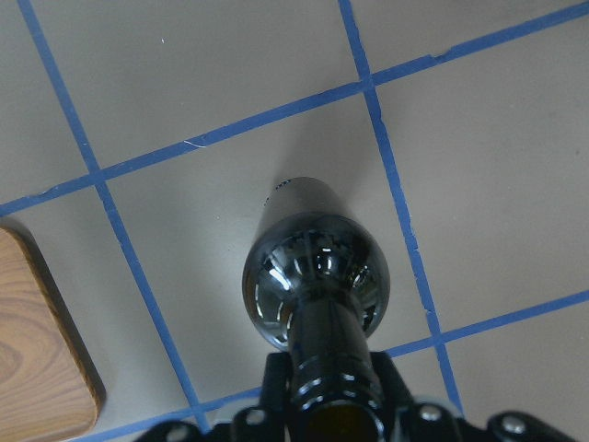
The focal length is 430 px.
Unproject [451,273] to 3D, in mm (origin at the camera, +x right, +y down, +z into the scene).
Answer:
(140, 48, 385)

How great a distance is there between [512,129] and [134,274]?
1.153 ft

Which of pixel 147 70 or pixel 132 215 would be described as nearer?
pixel 147 70

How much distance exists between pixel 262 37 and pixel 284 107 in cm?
5.7

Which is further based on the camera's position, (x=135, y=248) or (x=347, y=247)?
(x=135, y=248)

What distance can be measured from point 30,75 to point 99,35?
0.224 feet

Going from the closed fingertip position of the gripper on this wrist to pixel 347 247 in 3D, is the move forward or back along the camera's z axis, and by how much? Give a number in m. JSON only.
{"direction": "forward", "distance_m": 0.049}

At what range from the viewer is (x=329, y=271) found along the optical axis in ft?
0.653

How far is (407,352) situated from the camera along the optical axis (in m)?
0.403

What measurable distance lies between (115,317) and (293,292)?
0.880ft

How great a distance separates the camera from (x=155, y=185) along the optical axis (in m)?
0.371

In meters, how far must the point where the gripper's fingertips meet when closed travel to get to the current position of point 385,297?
0.069

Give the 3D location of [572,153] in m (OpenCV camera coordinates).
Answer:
(0.233, -0.057, 0.360)

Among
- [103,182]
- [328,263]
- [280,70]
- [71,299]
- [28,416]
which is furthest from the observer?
[28,416]

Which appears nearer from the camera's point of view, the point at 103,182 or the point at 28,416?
the point at 103,182

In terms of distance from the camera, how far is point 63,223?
0.379 meters

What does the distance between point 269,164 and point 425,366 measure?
0.240 meters

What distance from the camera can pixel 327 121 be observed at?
0.357 m

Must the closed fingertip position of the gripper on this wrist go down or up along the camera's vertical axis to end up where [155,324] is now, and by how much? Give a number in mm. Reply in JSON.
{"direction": "down", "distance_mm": 39}

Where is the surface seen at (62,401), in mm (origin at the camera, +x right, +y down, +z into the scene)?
(-230, 177, 418)

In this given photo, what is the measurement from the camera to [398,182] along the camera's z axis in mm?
367

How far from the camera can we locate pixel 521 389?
411 mm

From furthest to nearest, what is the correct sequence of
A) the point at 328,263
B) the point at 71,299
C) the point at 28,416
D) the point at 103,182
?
the point at 28,416
the point at 71,299
the point at 103,182
the point at 328,263

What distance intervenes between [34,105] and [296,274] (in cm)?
29.6

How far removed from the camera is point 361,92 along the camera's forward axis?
351 millimetres

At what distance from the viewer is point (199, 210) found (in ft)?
1.231

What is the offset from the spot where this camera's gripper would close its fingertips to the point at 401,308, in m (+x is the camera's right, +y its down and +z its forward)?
(0.085, 0.022, 0.233)
